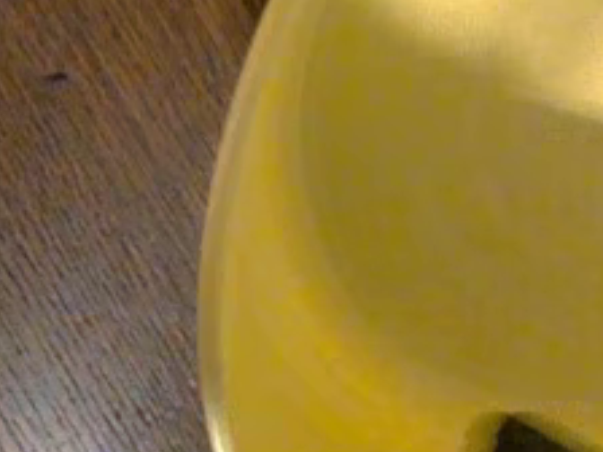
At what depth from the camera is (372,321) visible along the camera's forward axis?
11.6 cm

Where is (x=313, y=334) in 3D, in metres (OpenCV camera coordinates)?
(0.001, 0.013, 0.110)

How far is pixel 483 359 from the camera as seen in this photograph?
0.401ft

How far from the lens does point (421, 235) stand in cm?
11.4

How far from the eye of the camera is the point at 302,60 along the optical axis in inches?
3.93

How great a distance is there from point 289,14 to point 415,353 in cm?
4.8

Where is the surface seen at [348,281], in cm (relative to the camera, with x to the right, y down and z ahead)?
(0.5, 0.7, 11.3)

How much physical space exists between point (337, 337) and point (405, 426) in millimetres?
14

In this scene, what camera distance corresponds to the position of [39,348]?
0.118 m

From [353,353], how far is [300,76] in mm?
36

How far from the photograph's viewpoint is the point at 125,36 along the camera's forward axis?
10.2 centimetres

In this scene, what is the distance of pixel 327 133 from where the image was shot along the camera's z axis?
0.105 m

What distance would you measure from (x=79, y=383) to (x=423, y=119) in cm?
5.9

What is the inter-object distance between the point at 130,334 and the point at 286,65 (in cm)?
4.5

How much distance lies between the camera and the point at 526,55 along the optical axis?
0.106m

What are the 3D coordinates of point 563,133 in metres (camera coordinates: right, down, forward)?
(0.030, -0.011, 0.112)

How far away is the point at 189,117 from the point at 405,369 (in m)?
0.043

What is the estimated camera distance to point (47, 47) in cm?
10.1
